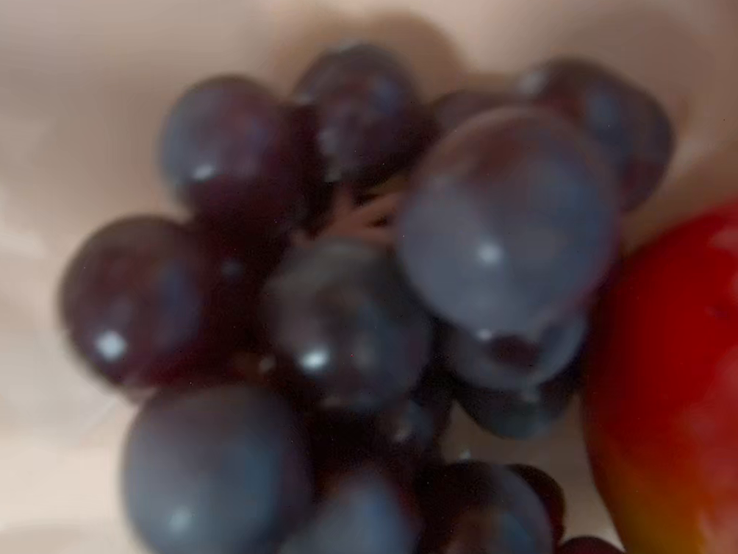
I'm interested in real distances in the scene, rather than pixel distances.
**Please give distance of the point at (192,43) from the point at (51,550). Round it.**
5 inches

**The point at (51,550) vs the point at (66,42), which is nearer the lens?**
the point at (66,42)

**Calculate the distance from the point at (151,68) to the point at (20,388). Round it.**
3 inches

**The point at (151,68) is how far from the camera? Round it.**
3 inches

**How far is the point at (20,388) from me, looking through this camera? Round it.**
4 inches

